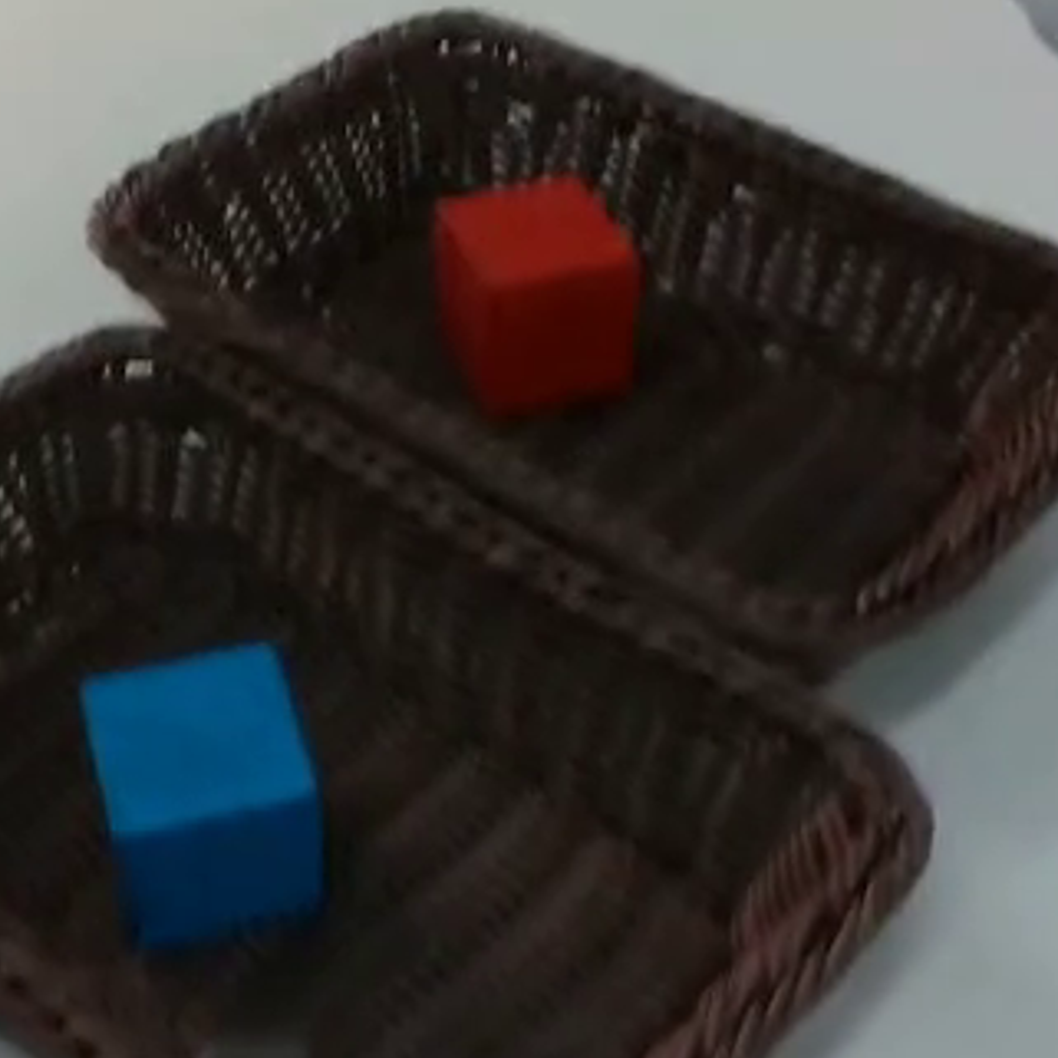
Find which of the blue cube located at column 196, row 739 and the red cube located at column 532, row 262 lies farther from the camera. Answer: Comparing how far the blue cube located at column 196, row 739 and the red cube located at column 532, row 262 are from the camera, the farther is the red cube.
